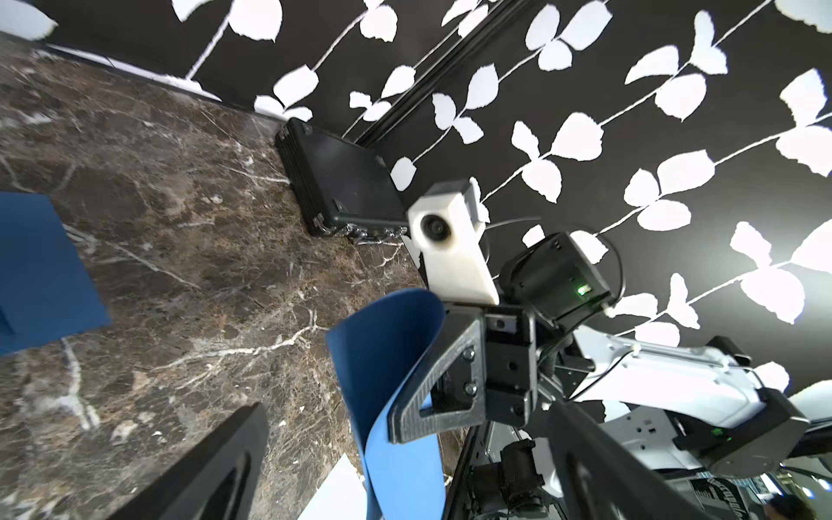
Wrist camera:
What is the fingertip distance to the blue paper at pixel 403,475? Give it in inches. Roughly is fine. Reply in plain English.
The distance separating the blue paper at pixel 403,475 from the fingertips is 3 in.

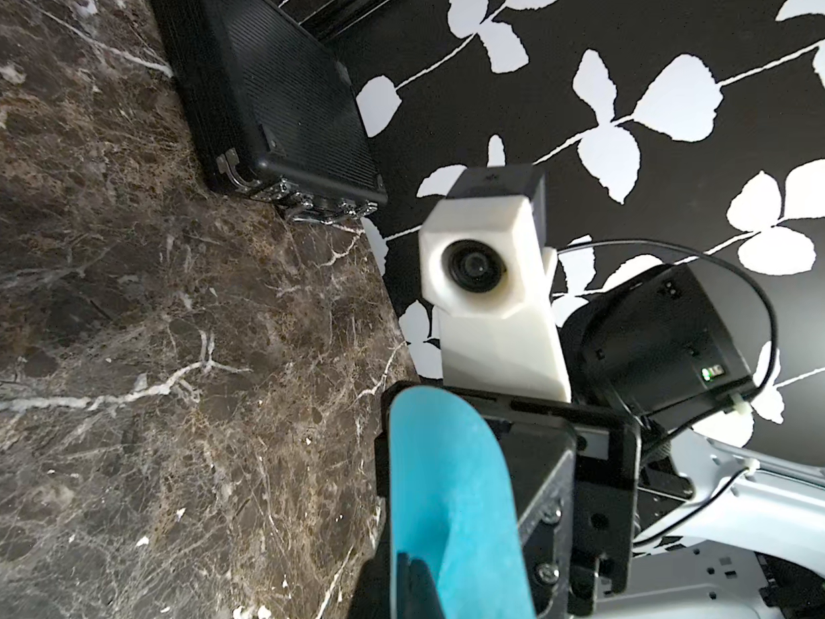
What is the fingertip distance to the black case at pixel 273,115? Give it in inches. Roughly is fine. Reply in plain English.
The distance separating the black case at pixel 273,115 from the fingertips is 16 in.

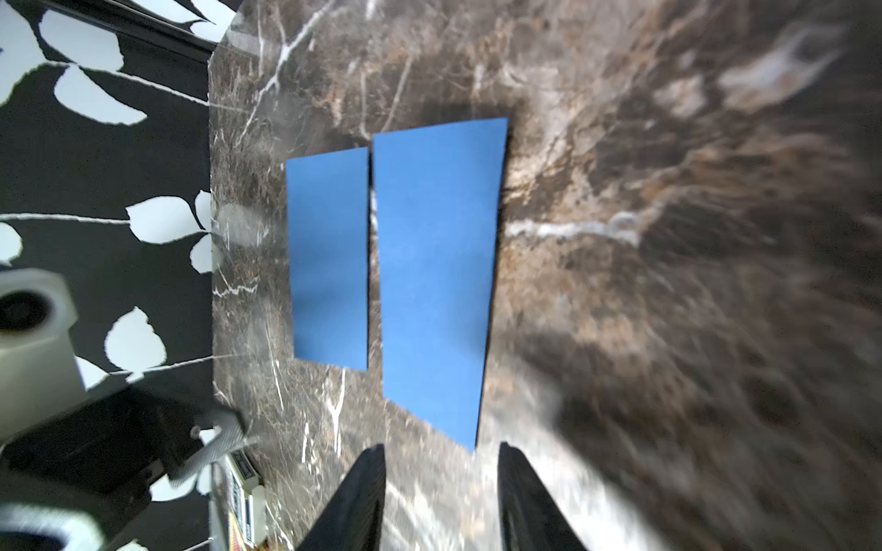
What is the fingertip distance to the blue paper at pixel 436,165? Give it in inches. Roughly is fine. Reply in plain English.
The distance separating the blue paper at pixel 436,165 from the fingertips is 4 in.

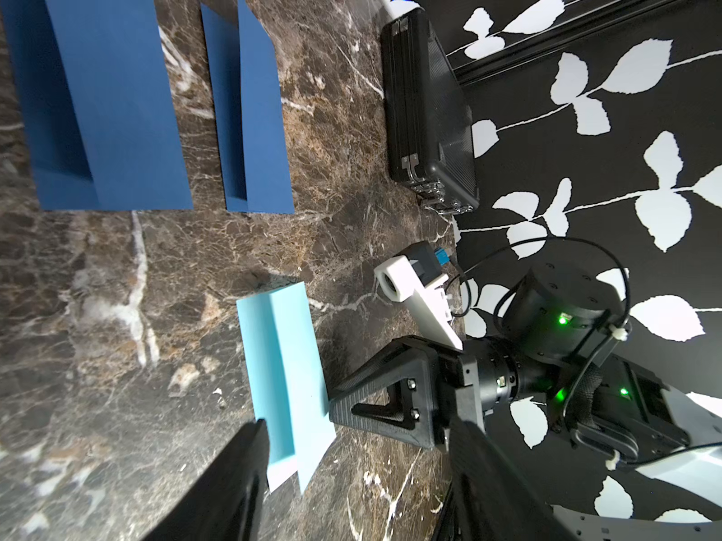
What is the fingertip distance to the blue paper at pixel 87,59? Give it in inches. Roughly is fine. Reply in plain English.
The distance separating the blue paper at pixel 87,59 from the fingertips is 7 in.

